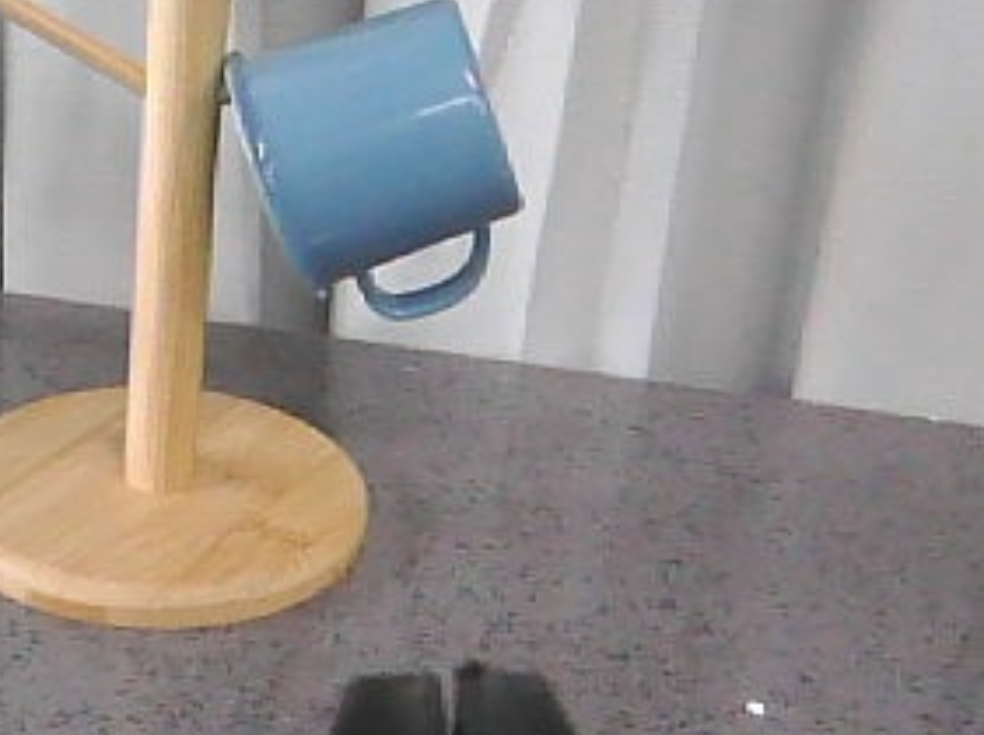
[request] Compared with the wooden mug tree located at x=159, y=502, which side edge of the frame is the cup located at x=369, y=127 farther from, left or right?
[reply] Left.
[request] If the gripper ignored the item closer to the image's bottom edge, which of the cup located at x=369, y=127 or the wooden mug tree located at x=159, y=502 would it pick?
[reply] The cup.
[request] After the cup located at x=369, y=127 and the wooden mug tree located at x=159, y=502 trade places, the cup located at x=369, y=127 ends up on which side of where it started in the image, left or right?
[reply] Left.
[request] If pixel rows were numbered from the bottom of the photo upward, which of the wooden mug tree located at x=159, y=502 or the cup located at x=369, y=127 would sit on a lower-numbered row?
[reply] The wooden mug tree.
